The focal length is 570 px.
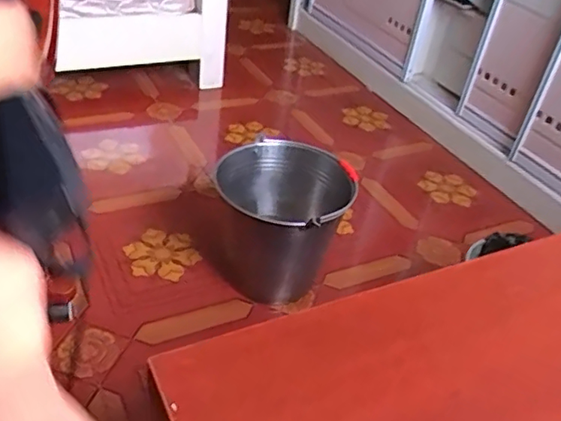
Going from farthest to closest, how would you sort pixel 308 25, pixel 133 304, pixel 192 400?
pixel 308 25
pixel 133 304
pixel 192 400

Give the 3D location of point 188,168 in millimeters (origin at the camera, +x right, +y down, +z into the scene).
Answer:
(-294, -135, 1810)

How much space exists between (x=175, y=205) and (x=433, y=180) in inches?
31.49

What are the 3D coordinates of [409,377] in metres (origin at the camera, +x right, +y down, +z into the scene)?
(0.078, 0.100, 0.340)

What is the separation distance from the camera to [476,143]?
72.46 inches

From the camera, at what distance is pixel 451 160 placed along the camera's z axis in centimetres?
180.5

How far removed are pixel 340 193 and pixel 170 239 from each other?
0.46m

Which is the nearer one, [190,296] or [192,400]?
[192,400]

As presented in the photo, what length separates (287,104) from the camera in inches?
82.46

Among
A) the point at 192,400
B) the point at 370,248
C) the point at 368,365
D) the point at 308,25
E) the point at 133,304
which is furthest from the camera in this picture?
the point at 308,25

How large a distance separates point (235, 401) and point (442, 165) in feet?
5.18

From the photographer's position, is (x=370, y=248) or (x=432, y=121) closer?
(x=370, y=248)

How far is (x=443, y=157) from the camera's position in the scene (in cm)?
177.8

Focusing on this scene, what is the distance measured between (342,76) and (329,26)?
0.995 ft

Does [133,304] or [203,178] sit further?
[203,178]

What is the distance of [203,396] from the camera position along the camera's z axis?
1.030ft

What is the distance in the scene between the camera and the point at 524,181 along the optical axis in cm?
173.7

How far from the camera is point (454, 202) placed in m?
1.78

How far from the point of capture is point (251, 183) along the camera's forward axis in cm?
137.6

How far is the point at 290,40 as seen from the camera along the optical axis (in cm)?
234.5

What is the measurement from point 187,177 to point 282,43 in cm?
87.4

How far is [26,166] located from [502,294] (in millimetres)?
338

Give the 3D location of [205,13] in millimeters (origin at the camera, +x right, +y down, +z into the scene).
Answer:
(-245, -640, 1844)
